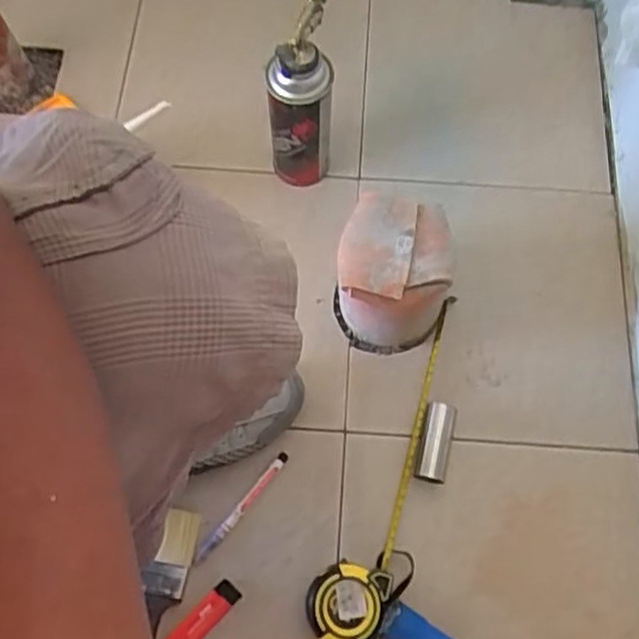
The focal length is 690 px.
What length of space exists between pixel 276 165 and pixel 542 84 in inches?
14.07

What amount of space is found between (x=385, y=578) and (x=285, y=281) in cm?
42.8

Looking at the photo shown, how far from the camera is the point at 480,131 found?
841mm

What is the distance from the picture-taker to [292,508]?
68.1 centimetres

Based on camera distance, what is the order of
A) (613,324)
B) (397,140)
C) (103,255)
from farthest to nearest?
1. (397,140)
2. (613,324)
3. (103,255)

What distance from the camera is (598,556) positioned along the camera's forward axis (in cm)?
67.0

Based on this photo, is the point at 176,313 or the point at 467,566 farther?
the point at 467,566

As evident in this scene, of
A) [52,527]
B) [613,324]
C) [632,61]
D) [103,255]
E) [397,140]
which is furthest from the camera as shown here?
[397,140]

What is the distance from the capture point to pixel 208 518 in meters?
0.678

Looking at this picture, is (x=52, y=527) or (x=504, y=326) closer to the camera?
(x=52, y=527)

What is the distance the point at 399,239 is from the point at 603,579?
379 millimetres

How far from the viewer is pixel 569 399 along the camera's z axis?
2.345 feet

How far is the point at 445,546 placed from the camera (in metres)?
0.673

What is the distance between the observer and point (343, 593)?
0.620m

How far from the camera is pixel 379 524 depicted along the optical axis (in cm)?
67.3

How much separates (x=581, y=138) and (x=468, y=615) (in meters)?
0.541

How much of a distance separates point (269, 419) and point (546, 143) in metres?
0.464

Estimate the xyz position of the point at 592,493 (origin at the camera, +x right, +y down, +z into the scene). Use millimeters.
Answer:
(266, 169, 678)

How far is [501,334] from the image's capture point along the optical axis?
29.34 inches

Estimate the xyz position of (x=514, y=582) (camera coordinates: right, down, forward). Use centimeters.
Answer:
(18.6, 25.1, 66.6)

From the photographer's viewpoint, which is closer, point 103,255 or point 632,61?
point 103,255

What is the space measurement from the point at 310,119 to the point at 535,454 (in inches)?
15.88

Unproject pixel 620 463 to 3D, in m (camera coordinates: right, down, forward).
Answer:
(0.298, 0.142, 0.690)
